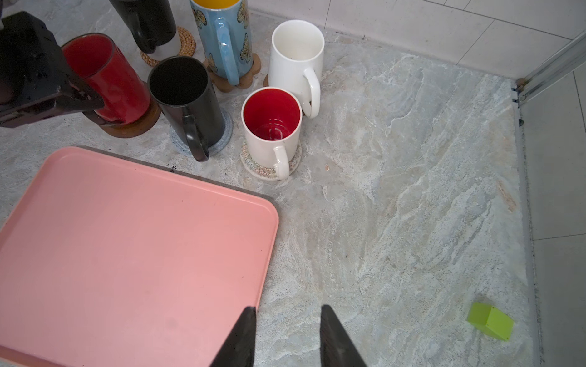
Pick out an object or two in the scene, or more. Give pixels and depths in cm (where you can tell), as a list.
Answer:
- dark brown wooden round coaster (137, 124): 35.7 cm
- grey-blue crochet coaster (226, 132): 37.4 cm
- woven rattan round coaster (187, 42): 44.4 cm
- tan paw-shaped coaster (247, 78): 42.0 cm
- lime-green block (488, 321): 28.1 cm
- matte black mug (185, 103)

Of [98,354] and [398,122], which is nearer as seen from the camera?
[98,354]

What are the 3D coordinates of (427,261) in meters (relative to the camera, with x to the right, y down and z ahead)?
(0.209, 0.114, 0.332)

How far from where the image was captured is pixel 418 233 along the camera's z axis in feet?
1.14

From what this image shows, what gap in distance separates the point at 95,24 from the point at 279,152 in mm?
504

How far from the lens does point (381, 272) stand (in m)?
0.32

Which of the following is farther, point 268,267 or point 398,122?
point 398,122

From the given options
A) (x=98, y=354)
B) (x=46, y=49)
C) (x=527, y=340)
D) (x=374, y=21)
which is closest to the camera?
(x=46, y=49)

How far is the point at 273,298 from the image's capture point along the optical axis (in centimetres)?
29.2

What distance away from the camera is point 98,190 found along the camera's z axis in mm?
320

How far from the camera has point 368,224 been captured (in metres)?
0.34

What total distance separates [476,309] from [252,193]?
365mm

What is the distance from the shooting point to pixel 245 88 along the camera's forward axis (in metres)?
0.42

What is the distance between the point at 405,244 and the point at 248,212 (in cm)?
25.3

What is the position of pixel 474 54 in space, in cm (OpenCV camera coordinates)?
(38.7, -25.6, 49.3)

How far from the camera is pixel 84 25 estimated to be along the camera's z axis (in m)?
0.44

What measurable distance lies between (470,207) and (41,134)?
740 mm

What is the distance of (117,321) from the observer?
0.26 m
